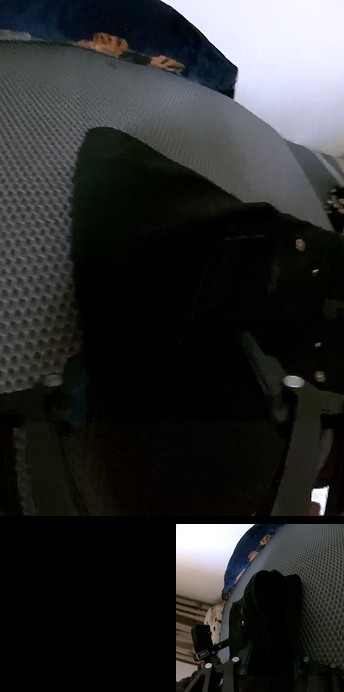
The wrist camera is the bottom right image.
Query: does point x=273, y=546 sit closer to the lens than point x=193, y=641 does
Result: Nope
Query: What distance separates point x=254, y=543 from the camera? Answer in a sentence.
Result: The depth of point x=254, y=543 is 33.1 cm.
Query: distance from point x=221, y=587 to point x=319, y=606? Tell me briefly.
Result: Straight-line distance, point x=221, y=587 to point x=319, y=606: 88.9 cm.
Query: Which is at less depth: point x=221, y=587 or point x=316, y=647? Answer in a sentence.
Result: Looking at point x=221, y=587 and point x=316, y=647, what sits nearer the lens is point x=316, y=647.
